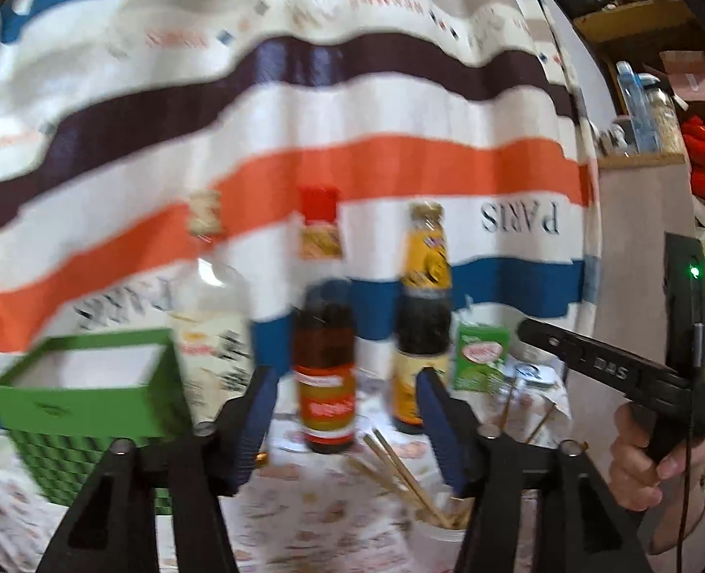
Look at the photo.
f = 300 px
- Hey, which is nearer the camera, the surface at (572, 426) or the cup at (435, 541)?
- The cup at (435, 541).
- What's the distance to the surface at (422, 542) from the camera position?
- About 22.1cm.
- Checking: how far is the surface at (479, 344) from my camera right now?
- About 32.5cm.
